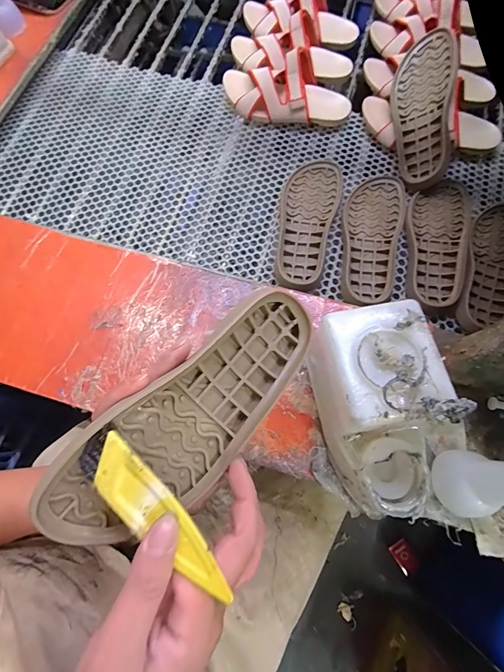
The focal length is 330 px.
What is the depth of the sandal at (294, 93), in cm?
59.5
